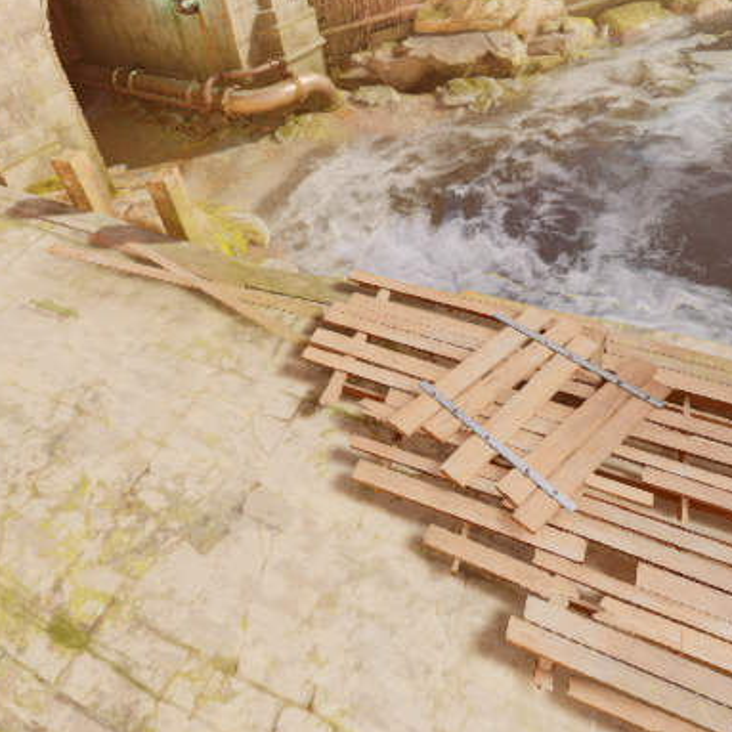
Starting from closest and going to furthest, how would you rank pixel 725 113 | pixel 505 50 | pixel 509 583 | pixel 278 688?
pixel 278 688 < pixel 509 583 < pixel 725 113 < pixel 505 50

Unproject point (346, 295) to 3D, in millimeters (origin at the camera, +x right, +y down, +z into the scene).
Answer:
(-296, -966, 8077)

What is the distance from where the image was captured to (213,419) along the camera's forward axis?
6.72m

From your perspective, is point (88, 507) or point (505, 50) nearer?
point (88, 507)

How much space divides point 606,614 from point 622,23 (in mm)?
15072

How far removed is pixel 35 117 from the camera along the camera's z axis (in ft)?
33.4

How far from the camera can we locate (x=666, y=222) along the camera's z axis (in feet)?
36.6

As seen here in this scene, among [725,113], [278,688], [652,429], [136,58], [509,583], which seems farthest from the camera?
[136,58]

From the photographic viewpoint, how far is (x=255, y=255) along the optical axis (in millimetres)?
10442

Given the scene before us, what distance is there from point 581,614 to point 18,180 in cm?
1052

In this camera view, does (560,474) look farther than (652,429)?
No

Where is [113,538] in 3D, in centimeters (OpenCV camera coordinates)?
(-243, 162, 573)

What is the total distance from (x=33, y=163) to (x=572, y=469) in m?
9.87

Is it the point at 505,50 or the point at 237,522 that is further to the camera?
the point at 505,50

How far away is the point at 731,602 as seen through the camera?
18.4 feet

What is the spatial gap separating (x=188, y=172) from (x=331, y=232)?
4281 mm

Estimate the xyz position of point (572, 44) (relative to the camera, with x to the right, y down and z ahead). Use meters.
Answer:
(4.95, -7.90, 15.09)

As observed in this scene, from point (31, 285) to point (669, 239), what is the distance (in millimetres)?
10176

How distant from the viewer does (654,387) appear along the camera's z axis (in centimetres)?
698

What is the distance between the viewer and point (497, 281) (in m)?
10.7

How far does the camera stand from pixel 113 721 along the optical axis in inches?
190

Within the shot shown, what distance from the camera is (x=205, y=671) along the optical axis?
201 inches

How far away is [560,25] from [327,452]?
13.9m
